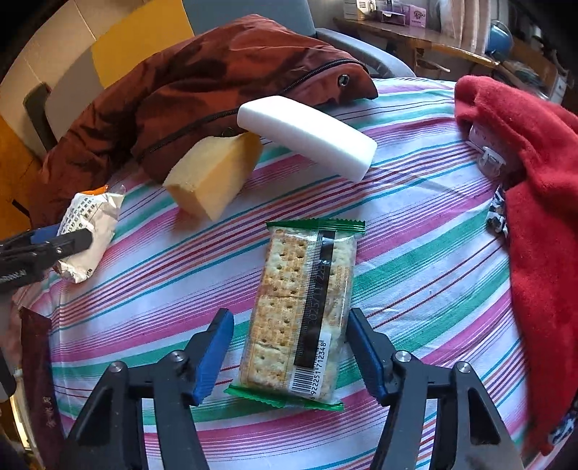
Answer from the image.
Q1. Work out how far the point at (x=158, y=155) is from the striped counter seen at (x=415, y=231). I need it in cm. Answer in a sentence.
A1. That's roughly 24.3 cm.

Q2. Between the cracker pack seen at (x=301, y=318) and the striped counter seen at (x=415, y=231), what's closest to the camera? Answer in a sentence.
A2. The cracker pack is in front.

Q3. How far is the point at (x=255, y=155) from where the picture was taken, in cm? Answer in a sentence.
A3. It's roughly 15.5 cm from the lens.

